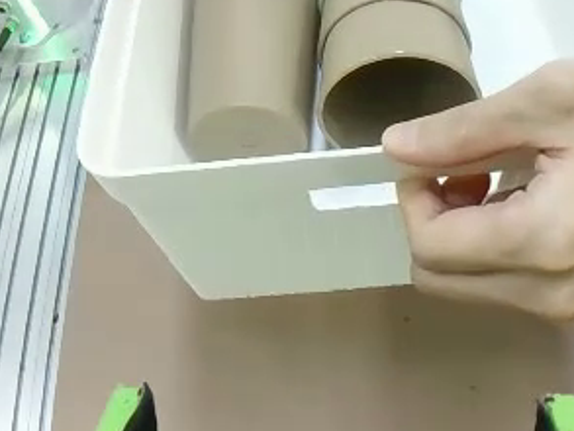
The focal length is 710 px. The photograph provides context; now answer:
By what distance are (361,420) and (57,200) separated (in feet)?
1.559

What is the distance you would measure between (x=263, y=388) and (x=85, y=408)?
5.52 inches

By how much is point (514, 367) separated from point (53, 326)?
47.1 centimetres

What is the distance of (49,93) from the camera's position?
0.886 m

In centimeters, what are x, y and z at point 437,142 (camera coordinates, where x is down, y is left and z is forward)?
(-2.4, -5.0, 22.6)

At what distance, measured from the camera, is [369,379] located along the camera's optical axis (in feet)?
1.648

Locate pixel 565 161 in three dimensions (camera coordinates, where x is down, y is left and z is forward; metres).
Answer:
(-0.017, -0.088, 0.209)

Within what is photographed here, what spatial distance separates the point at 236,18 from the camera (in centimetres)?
37.0

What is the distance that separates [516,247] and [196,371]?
13.99 inches

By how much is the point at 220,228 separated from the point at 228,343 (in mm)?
227

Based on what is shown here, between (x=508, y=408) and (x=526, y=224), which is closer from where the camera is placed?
(x=526, y=224)

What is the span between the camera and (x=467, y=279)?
23.8 cm

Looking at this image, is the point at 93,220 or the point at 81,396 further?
the point at 93,220

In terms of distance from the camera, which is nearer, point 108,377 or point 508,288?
point 508,288

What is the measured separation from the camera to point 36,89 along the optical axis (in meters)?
0.893

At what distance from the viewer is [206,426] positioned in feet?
1.632

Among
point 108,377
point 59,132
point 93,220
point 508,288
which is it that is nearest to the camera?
point 508,288

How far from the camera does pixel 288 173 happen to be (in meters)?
0.277

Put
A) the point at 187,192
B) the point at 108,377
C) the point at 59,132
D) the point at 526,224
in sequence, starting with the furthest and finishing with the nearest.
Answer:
the point at 59,132 → the point at 108,377 → the point at 187,192 → the point at 526,224

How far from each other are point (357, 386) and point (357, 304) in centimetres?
6.6

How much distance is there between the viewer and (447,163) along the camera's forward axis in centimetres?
22.9

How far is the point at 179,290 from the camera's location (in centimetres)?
55.6

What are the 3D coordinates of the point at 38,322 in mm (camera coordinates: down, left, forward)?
(116, 268, 716)
